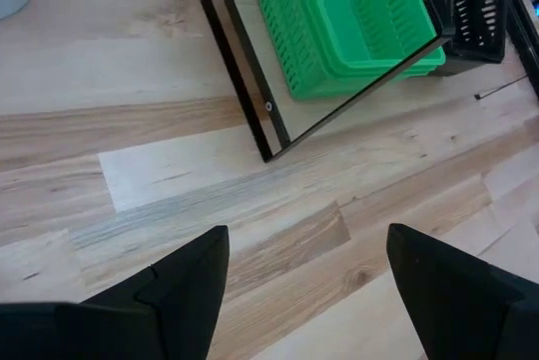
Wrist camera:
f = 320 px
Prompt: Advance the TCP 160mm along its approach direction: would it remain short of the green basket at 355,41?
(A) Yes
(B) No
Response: (A)

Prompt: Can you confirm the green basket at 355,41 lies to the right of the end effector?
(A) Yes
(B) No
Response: (A)

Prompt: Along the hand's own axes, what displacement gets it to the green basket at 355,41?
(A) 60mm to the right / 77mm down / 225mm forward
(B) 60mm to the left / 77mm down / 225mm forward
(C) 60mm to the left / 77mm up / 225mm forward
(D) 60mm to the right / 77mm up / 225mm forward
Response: (D)

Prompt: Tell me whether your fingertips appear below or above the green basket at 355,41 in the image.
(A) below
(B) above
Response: (A)

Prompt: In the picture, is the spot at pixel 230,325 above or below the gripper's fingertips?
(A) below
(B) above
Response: (A)

